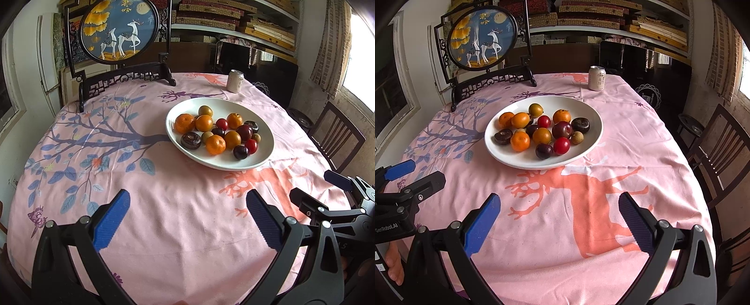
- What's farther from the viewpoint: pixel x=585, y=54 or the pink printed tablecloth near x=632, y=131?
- Pixel x=585, y=54
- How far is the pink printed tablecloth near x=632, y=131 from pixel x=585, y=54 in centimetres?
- Around 102.5 cm
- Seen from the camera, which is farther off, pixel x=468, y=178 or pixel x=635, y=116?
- Pixel x=635, y=116
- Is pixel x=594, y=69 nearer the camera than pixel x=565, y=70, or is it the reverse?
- Pixel x=594, y=69
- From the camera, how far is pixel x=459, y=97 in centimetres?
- Around 50.1 cm
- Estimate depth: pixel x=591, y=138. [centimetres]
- Around 28.0 cm
